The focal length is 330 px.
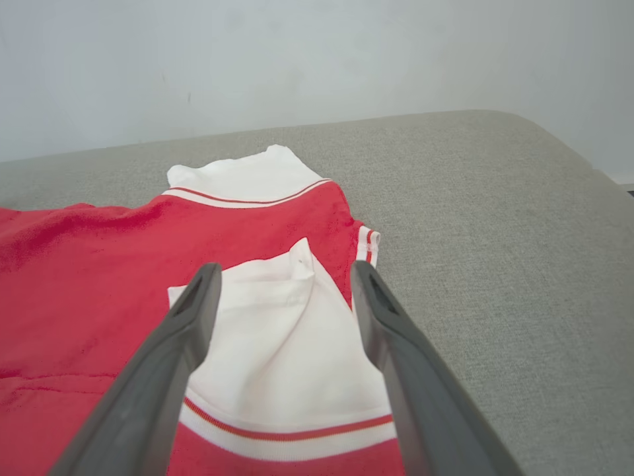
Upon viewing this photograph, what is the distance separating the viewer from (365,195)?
0.983 ft

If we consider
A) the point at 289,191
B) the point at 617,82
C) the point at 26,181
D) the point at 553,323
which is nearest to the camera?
the point at 553,323

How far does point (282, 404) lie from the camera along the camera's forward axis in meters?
0.161

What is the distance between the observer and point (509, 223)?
0.272 metres

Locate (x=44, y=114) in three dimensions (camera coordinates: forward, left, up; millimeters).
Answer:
(554, 487, 222)

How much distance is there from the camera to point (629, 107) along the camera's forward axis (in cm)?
64.9

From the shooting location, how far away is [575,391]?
17.9 cm

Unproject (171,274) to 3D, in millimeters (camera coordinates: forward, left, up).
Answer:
(226, 105, -26)

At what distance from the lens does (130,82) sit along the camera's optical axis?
0.541 meters

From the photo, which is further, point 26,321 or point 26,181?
point 26,181

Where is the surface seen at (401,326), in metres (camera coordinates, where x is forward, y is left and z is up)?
(0.083, -0.022, -0.023)

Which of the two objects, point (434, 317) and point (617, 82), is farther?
point (617, 82)

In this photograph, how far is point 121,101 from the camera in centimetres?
55.6

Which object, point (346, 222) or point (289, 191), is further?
point (289, 191)

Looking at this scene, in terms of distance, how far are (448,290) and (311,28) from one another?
0.479m

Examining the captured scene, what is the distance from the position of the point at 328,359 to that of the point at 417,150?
0.266m

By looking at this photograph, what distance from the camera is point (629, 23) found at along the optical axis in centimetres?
55.5

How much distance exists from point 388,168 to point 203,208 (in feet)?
0.601

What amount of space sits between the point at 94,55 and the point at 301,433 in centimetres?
63.3

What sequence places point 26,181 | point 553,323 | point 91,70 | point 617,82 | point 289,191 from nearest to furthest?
point 553,323, point 289,191, point 26,181, point 91,70, point 617,82

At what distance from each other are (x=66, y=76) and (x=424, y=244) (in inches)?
24.75

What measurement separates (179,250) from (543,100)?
2.295 feet

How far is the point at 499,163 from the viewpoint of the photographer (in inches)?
13.50
